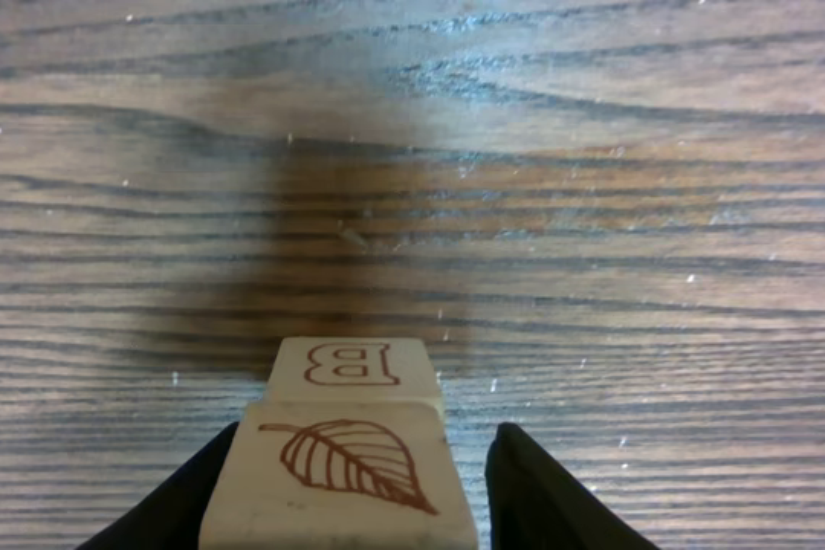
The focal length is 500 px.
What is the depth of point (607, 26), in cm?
9.6
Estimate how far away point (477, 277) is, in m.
0.107
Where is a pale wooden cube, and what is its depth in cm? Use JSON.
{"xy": [338, 480], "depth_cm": 6.3}
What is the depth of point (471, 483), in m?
0.119
